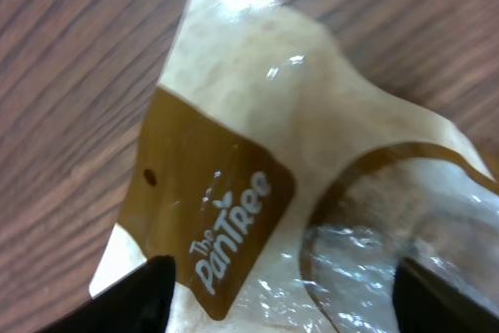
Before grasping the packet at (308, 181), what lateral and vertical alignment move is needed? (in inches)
Go 0.4 inches to the right and 0.2 inches up.

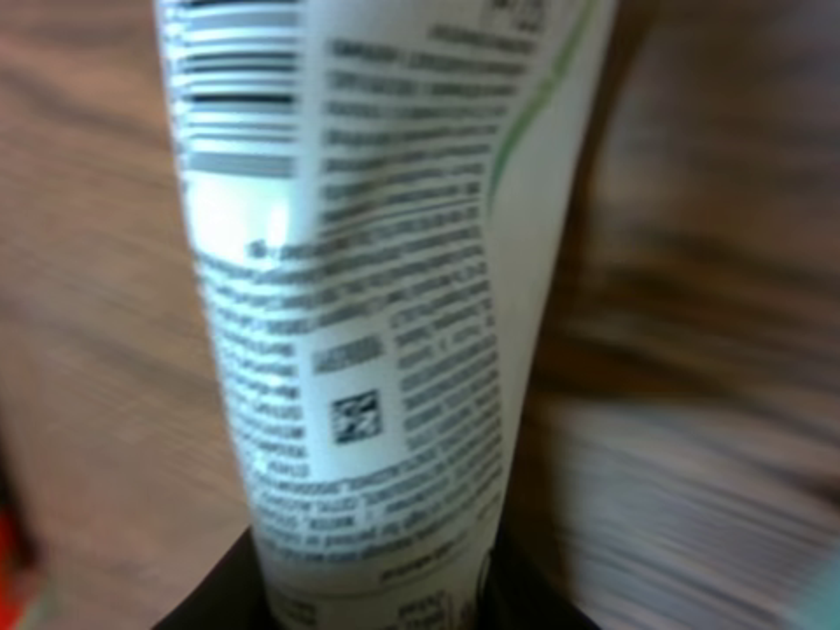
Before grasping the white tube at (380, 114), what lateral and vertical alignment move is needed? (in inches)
Go 0.0 inches to the right and 2.6 inches up.

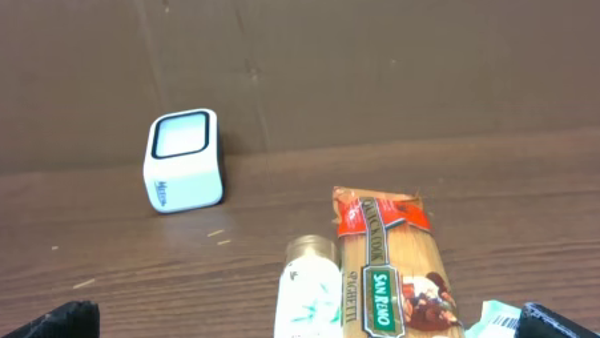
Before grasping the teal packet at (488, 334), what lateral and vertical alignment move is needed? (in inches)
Go 4.8 inches to the right and 5.7 inches down.

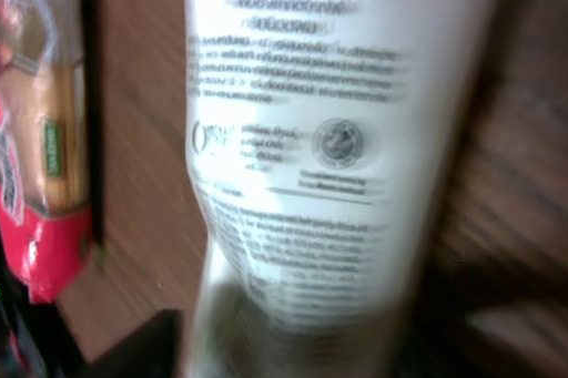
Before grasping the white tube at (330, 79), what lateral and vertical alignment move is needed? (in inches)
Go 0.3 inches to the right and 2.5 inches up.

